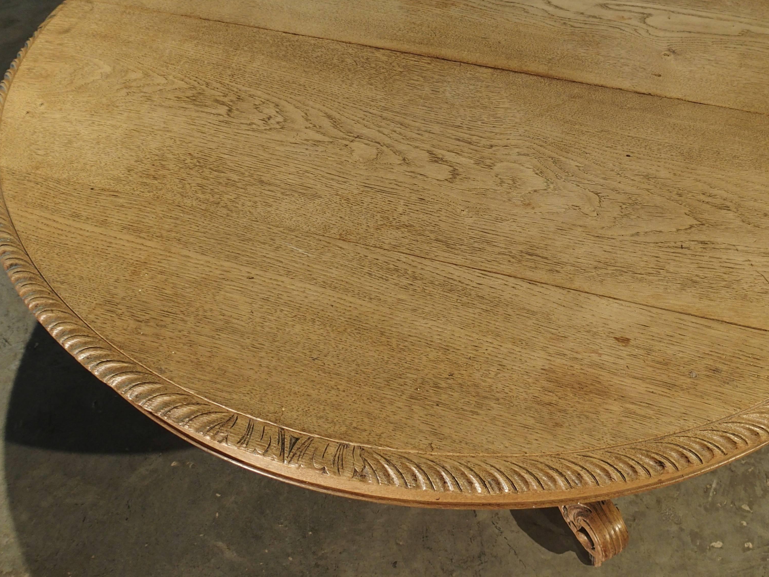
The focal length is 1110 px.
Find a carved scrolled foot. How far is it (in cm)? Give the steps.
Pixel: (597, 528)
Edges: (569, 503), (620, 551)
Apparent size = sqrt((620 - 569)**2 + (551 - 503)**2) = 70 px
True size ~ 12.0 cm
Depth = focal length * true size / apparent size = 1110 * 12.0 / 70 = 190.3 cm
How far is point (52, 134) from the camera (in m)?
1.793
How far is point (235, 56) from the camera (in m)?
1.947
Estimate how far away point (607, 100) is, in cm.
188.9
